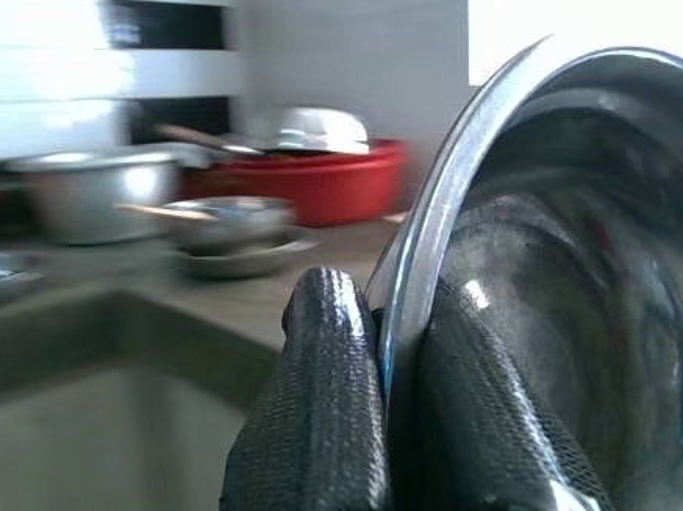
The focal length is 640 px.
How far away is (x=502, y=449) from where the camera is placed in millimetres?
62

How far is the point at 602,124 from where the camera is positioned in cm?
14.1

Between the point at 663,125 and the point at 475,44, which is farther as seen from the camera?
the point at 475,44

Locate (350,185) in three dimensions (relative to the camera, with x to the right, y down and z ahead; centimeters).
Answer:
(1.2, -10.1, 90.2)

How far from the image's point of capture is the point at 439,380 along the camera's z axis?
0.238ft

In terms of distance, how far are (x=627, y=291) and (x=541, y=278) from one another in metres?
0.025

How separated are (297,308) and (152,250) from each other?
2.644 feet

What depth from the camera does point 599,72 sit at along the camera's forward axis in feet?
0.407

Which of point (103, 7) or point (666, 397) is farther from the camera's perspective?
point (103, 7)

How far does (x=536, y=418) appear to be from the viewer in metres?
0.067

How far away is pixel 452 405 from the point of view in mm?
69

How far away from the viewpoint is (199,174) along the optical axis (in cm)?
100.8

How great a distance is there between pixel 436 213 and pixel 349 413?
0.102ft

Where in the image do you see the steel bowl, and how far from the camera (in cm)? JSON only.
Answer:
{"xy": [602, 338], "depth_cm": 16.5}

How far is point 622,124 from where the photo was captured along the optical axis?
0.465 ft

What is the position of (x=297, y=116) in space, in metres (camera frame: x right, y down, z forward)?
(-0.065, -0.206, 0.932)

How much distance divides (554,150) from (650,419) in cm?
7.6
